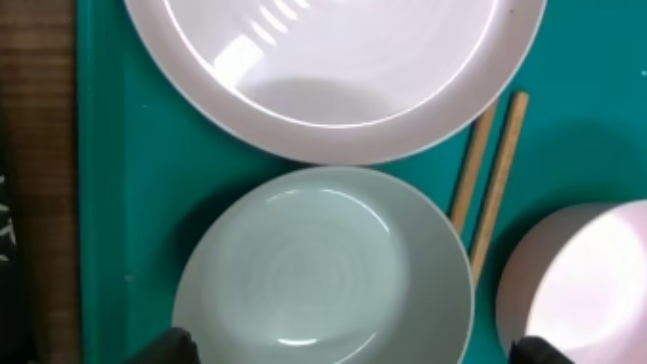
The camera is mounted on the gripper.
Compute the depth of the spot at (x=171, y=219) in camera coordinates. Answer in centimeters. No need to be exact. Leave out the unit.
27
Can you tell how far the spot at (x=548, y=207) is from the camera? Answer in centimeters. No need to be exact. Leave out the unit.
31
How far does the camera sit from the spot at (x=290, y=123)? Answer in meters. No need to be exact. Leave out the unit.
0.27
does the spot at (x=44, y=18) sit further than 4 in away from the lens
Yes.
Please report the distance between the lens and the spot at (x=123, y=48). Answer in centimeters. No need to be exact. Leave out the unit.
25
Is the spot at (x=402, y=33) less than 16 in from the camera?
Yes.
